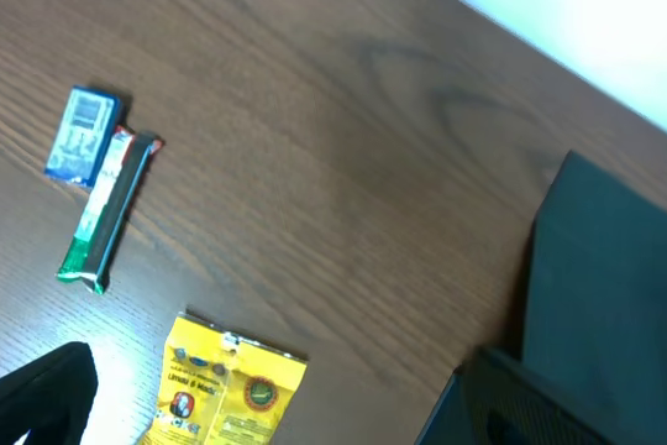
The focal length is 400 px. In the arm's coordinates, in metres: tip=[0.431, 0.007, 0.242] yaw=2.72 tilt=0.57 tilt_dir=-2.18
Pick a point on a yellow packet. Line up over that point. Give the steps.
Yellow packet: at (230, 381)
Going straight down, the gripper lands at: (240, 290)
Gap right in the image ≈ -0.007 m
Gap up in the image ≈ -0.071 m
Image right, in the arm's axes = (cos(yaw), sin(yaw)) = (cos(2.72), sin(2.72)) = (-0.912, 0.409)
Image up, in the arm's axes = (-sin(yaw), cos(yaw)) = (-0.409, -0.912)
Move = gap right × image right + gap up × image up = -0.007 × (-0.912, 0.409) + (-0.071) × (-0.409, -0.912) = (0.035, 0.062) m
Target = tip + move = (0.431, 0.007) + (0.035, 0.062) = (0.466, 0.069) m
Distance to move = √(0.035² + 0.062²) = 0.071 m
Already lined up (within 0.02 m)? 0.071 ≥ 0.02, so no
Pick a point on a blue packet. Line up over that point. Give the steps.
Blue packet: at (90, 116)
Going straight down, the gripper lands at: (240, 290)
Gap right in the image ≈ -0.124 m
Gap up in the image ≈ 0.139 m
Image right, in the arm's axes = (cos(yaw), sin(yaw)) = (cos(2.72), sin(2.72)) = (-0.912, 0.409)
Image up, in the arm's axes = (-sin(yaw), cos(yaw)) = (-0.409, -0.912)
Move = gap right × image right + gap up × image up = -0.124 × (-0.912, 0.409) + 0.139 × (-0.409, -0.912) = (0.056, -0.177) m
Target = tip + move = (0.431, 0.007) + (0.056, -0.177) = (0.487, -0.170) m
Distance to move = √(0.056² + (-0.177)²) = 0.186 m
Already lined up (within 0.02 m)? 0.186 ≥ 0.02, so no
